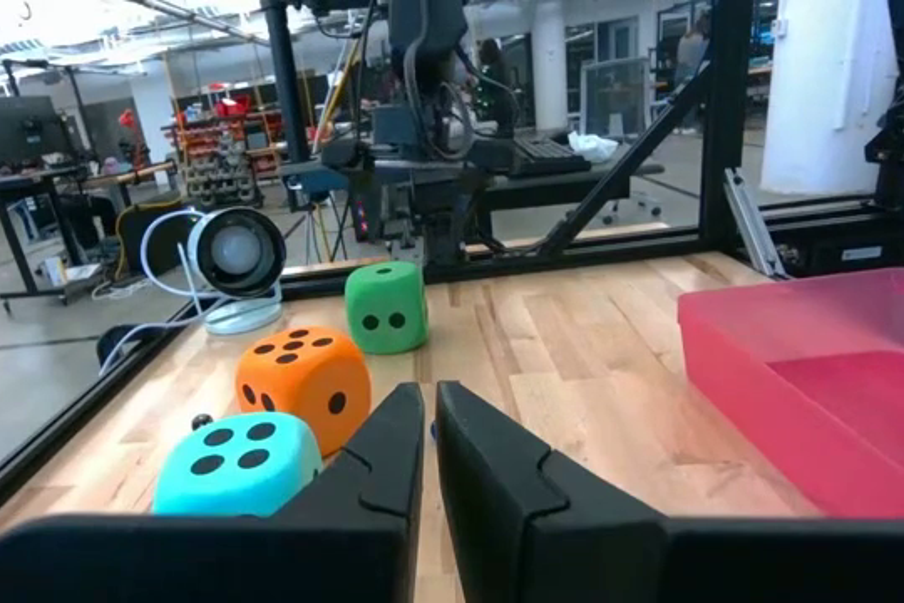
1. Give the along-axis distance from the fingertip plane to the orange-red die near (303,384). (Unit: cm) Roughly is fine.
25 cm
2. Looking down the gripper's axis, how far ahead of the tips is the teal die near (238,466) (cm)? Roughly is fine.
14 cm
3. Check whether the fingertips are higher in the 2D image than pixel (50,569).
yes
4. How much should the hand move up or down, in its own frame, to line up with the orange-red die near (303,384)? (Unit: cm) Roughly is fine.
13 cm down
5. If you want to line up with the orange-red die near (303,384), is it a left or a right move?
left
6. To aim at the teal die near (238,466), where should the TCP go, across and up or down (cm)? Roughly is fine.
8 cm left; 12 cm down
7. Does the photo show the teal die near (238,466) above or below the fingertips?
below
